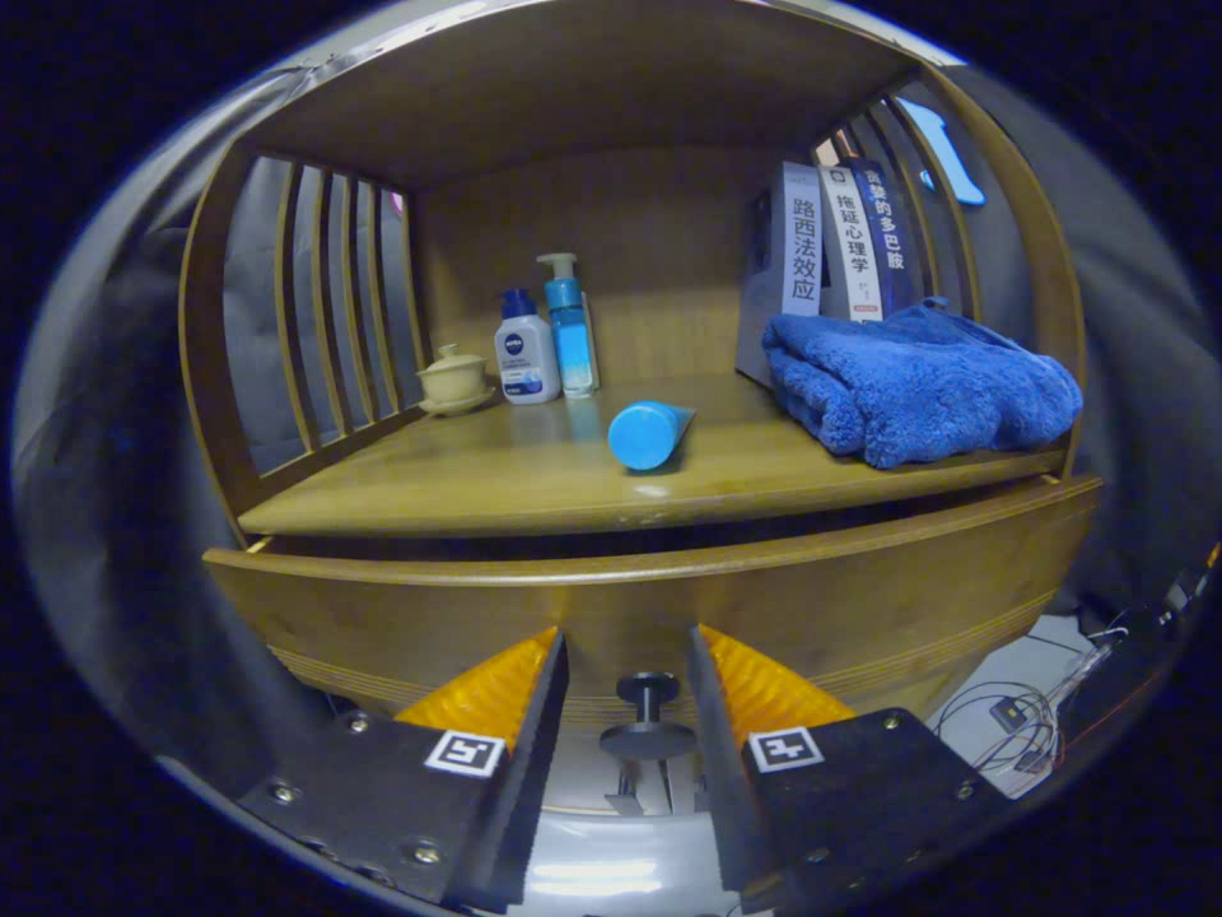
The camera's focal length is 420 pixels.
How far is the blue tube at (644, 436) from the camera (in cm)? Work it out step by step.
True size ≈ 3.5 cm
Endpoints: (607, 428), (681, 445)
Size in the image = √((681 − 607)² + (445 − 428)²) = 76 px
Distance = focal length × true size ÷ size in the image = 420 × 3.5 ÷ 76 = 19.3 cm
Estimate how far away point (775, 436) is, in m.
0.23
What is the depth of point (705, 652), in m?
0.12
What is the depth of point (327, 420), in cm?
31.2
